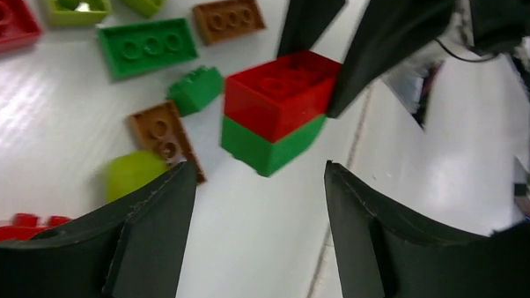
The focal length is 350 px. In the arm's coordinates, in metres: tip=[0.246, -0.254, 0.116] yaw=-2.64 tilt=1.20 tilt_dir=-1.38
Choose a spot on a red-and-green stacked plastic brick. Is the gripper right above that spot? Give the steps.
Red-and-green stacked plastic brick: at (276, 123)
Where the gripper would land: (244, 173)
Gap right in the image ≈ 0.000 m
Gap up in the image ≈ 0.018 m
Image right, in the arm's axes = (cos(yaw), sin(yaw)) = (cos(-2.64), sin(-2.64)) = (-0.877, -0.481)
Image up, in the arm's axes = (-sin(yaw), cos(yaw)) = (0.481, -0.877)
Move = gap right × image right + gap up × image up = 0.000 × (-0.877, -0.481) + 0.018 × (0.481, -0.877) = (0.009, -0.016) m
New position = tip + move = (0.246, -0.254) + (0.009, -0.016) = (0.255, -0.270) m
Length of the move = √(0.009² + (-0.016)²) = 0.018 m
Lined up (within 0.02 m)? 0.018 < 0.02, so yes
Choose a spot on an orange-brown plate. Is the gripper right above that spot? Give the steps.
Orange-brown plate: at (229, 17)
Where the gripper would land: (244, 173)
Gap right in the image ≈ 0.046 m (measured in the arm's xy plane; from this camera angle, the point appears left of the landing spot)
Gap up in the image ≈ 0.140 m
Image right, in the arm's axes = (cos(yaw), sin(yaw)) = (cos(-2.64), sin(-2.64)) = (-0.877, -0.481)
Image up, in the arm's axes = (-sin(yaw), cos(yaw)) = (0.481, -0.877)
Move = gap right × image right + gap up × image up = 0.046 × (-0.877, -0.481) + 0.140 × (0.481, -0.877) = (0.027, -0.145) m
New position = tip + move = (0.246, -0.254) + (0.027, -0.145) = (0.273, -0.399) m
Length of the move = √(0.027² + (-0.145)²) = 0.147 m
Lined up (within 0.02 m)? 0.147 ≥ 0.02, so no
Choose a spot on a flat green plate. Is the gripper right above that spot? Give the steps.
Flat green plate: at (149, 48)
Where the gripper would land: (244, 173)
Gap right in the image ≈ -0.019 m
Gap up in the image ≈ 0.092 m
Image right, in the arm's axes = (cos(yaw), sin(yaw)) = (cos(-2.64), sin(-2.64)) = (-0.877, -0.481)
Image up, in the arm's axes = (-sin(yaw), cos(yaw)) = (0.481, -0.877)
Move = gap right × image right + gap up × image up = -0.019 × (-0.877, -0.481) + 0.092 × (0.481, -0.877) = (0.061, -0.072) m
New position = tip + move = (0.246, -0.254) + (0.061, -0.072) = (0.307, -0.326) m
Length of the move = √(0.061² + (-0.072)²) = 0.094 m
Lined up (within 0.02 m)? 0.094 ≥ 0.02, so no
